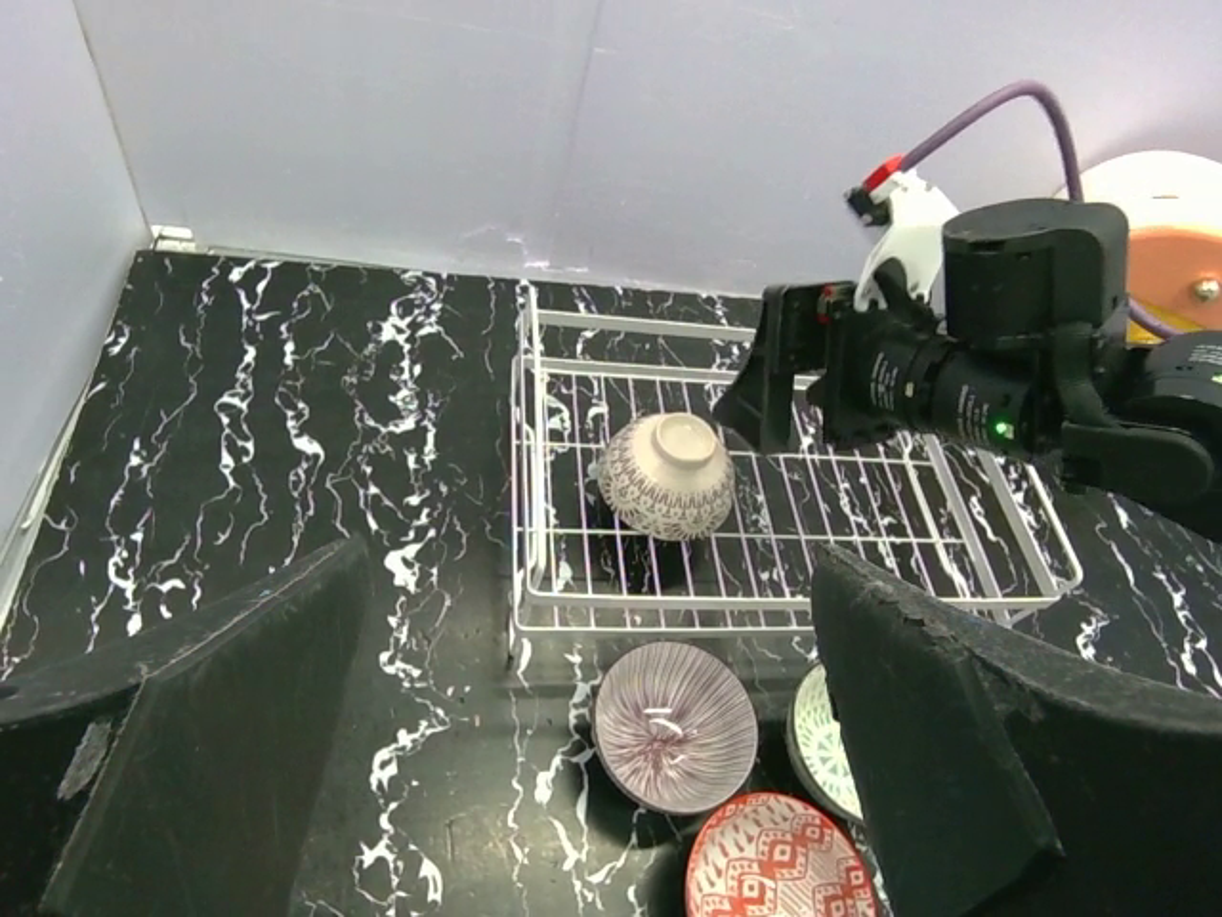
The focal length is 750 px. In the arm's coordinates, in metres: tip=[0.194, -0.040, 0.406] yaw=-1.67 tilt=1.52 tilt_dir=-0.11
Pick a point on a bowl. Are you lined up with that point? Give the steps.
Bowl: at (676, 734)
Going straight down, the gripper lands at: (452, 875)
Error right in the picture: about 0.146 m
Error up in the picture: about 0.093 m
Picture right, in the arm's axes = (cos(yaw), sin(yaw)) = (cos(-1.67), sin(-1.67)) = (-0.099, -0.995)
Picture up, in the arm's axes = (-sin(yaw), cos(yaw)) = (0.995, -0.099)
Move = error right * picture right + error up * picture up = 0.146 * (-0.099, -0.995) + 0.093 * (0.995, -0.099) = (0.078, -0.154) m
Target = tip + move = (0.194, -0.040) + (0.078, -0.154) = (0.272, -0.194) m
Distance to move = sqrt(0.078^2 + (-0.154)^2) = 0.173 m
Lined up (within 0.02 m)? 0.173 >= 0.02, so no
